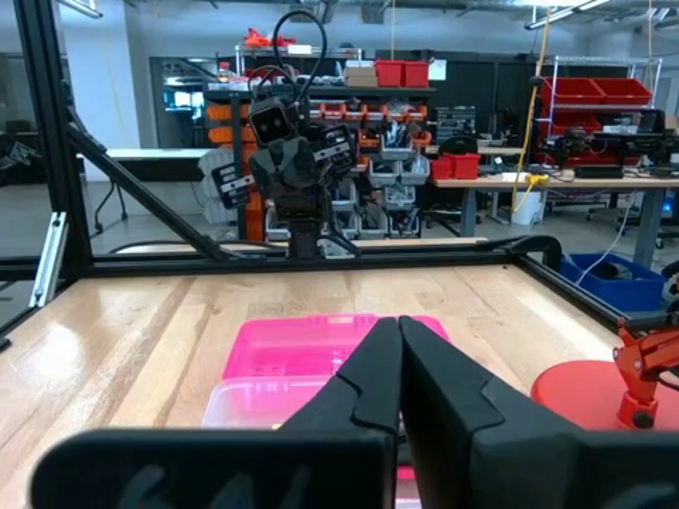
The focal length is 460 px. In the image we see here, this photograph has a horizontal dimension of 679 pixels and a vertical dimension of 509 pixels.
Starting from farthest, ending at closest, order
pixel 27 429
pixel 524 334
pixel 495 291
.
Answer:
pixel 495 291, pixel 524 334, pixel 27 429

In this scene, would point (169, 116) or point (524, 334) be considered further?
point (169, 116)

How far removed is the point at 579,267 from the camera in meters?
2.817

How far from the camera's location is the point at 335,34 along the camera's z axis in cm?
477.3

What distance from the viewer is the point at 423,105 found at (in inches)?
93.25

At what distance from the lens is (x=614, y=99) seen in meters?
3.441

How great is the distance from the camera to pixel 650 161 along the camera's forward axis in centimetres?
342.9

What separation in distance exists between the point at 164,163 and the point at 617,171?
3.805 m

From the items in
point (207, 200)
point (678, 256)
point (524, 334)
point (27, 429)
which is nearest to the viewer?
point (27, 429)

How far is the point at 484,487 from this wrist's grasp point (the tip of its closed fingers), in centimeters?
5.8

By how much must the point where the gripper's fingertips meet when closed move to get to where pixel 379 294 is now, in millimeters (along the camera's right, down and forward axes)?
(46, 39, 555)

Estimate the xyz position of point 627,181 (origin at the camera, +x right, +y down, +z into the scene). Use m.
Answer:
(1.613, -0.408, 2.507)

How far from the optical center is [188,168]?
445.3cm

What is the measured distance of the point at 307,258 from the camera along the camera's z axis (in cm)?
77.1

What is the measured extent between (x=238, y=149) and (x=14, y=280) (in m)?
2.025

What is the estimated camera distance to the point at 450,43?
4.843 meters

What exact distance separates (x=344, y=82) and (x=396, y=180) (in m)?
0.570

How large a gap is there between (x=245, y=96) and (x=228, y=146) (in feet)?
1.127

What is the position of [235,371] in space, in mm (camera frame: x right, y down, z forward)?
(-102, 115, 452)

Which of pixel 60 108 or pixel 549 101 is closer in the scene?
pixel 60 108

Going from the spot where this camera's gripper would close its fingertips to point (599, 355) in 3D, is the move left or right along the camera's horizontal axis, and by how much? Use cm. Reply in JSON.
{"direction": "right", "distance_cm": 26.8}

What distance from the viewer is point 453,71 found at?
4.491 meters

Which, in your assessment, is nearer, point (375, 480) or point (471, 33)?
point (375, 480)

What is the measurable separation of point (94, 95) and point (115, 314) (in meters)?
5.084

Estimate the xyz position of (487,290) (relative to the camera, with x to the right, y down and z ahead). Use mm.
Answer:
(219, 53, 672)

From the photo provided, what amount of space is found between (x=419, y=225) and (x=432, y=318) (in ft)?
6.886

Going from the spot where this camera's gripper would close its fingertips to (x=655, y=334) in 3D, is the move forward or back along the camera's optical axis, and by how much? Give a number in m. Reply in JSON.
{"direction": "forward", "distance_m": 0.192}
